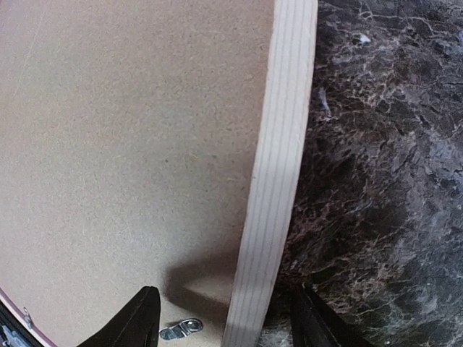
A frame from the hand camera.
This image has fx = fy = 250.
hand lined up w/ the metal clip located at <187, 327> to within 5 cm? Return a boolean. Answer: True
